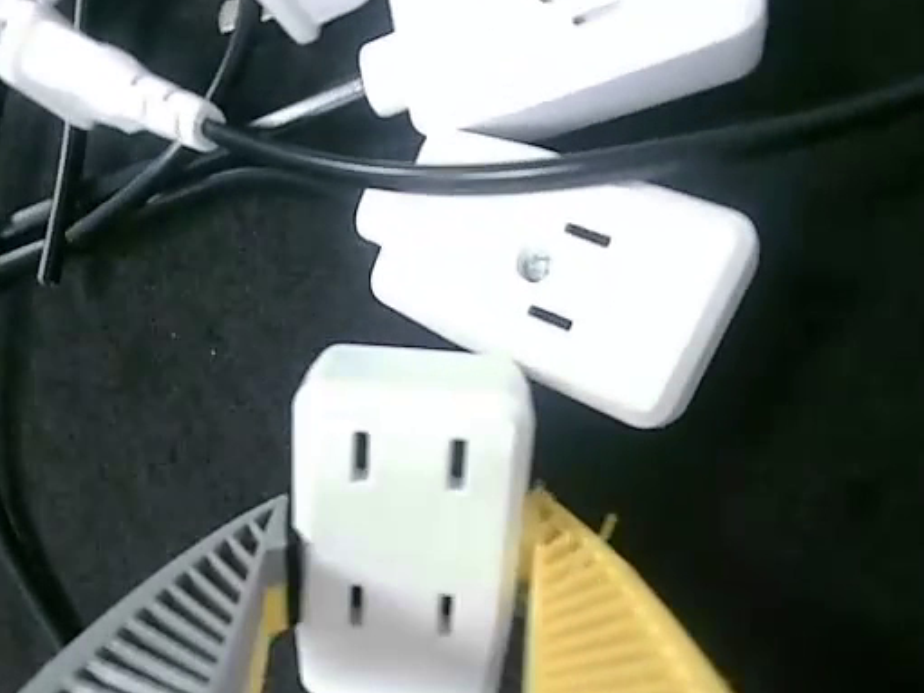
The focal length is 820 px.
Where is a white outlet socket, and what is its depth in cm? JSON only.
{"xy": [414, 534], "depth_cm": 11.2}
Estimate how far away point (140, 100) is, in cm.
14.6
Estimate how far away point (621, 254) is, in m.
0.114
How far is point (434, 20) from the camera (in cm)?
12.7
